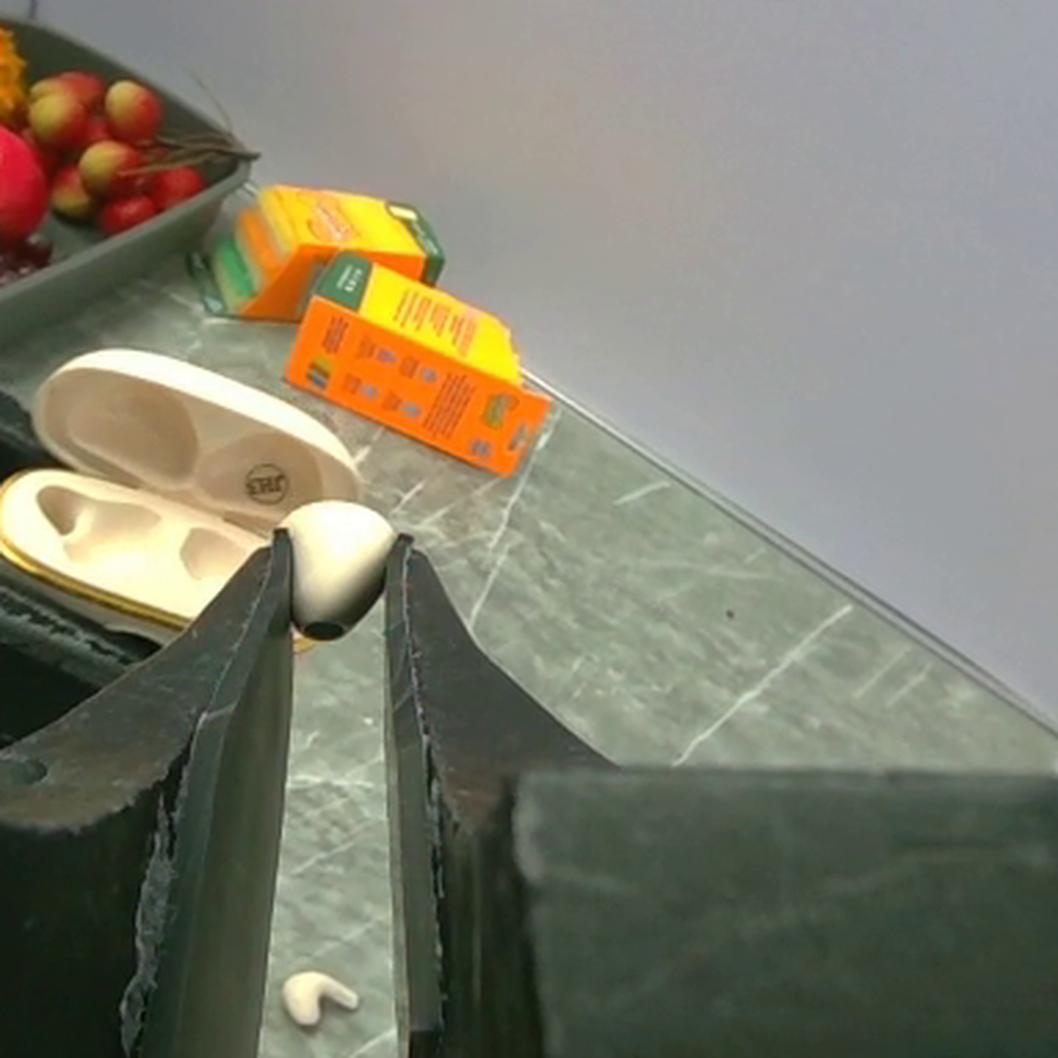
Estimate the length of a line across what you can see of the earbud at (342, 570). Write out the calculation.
Actual size ≈ 1.7 cm
Edge pixels: (335, 502), (350, 631)
Size in pixels = √((350 − 335)² + (631 − 502)²) = 130 px
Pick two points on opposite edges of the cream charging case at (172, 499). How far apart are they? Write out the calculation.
Actual size ≈ 4.1 cm
Edge pixels: (116, 629), (226, 378)
Size in pixels = √((226 − 116)² + (629 − 378)²) = 274 px
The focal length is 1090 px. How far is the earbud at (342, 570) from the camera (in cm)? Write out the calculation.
Depth = focal length × actual size / size in pixels = 1090 × 1.7 / 130 = 14.3 cm
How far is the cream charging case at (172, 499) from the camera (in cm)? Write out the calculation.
Depth = focal length × actual size / size in pixels = 1090 × 4.1 / 274 = 16.3 cm
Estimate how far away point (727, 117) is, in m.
0.696
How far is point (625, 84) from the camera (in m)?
0.720
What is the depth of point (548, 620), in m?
0.630
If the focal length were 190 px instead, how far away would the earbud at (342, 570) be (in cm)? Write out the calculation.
Depth = focal length × actual size / size in pixels = 190 × 1.7 / 130 = 2.5 cm
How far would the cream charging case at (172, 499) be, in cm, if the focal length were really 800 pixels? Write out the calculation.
Depth = focal length × actual size / size in pixels = 800 × 4.1 / 274 = 12.0 cm
